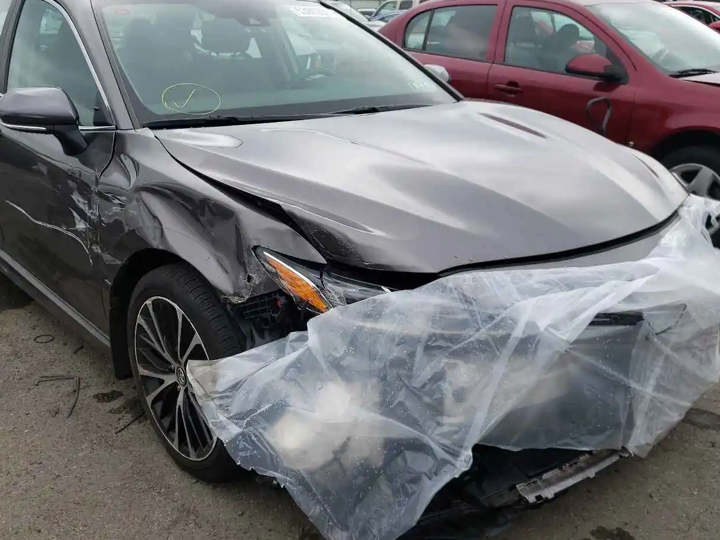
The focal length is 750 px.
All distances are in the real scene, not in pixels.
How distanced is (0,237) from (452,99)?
220 centimetres

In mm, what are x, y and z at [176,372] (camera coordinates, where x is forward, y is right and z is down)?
(2452, -601, 337)

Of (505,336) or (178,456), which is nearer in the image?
(505,336)

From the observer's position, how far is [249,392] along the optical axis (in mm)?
2018

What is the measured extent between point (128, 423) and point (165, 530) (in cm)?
69

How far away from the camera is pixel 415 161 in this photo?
7.88 ft

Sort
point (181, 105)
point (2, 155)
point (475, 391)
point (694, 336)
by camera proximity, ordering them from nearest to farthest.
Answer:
point (475, 391) < point (694, 336) < point (181, 105) < point (2, 155)

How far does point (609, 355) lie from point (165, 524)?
1.41m

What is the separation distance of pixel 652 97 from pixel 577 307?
3.58 m

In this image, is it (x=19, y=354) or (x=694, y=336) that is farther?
(x=19, y=354)

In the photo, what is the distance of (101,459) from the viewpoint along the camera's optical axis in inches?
104

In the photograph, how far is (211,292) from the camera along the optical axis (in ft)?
7.28

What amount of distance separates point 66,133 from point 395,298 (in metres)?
1.50

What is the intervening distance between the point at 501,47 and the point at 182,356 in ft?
13.9

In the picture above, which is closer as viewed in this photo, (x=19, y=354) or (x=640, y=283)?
(x=640, y=283)

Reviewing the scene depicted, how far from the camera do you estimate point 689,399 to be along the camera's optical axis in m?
2.35

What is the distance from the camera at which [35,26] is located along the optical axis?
3204 millimetres

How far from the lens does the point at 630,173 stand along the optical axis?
8.72 ft

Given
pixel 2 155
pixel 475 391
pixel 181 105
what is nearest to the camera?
pixel 475 391

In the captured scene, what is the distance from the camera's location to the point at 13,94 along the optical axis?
2613mm

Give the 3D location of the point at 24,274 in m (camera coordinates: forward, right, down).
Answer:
(3.39, -1.53, 0.02)

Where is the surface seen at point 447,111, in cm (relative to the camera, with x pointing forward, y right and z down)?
(309, 36, -65)

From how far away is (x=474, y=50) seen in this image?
5.91 metres
